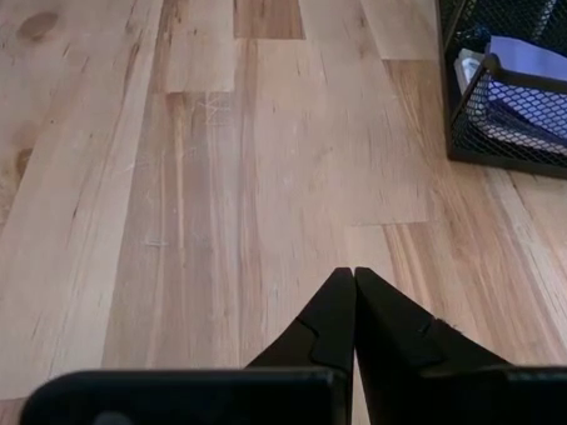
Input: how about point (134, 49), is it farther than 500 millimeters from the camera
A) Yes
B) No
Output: B
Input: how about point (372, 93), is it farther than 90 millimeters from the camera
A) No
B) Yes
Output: B
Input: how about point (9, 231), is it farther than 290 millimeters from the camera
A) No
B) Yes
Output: A
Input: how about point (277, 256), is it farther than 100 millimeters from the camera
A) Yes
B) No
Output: A
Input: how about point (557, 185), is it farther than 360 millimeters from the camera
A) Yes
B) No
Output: B
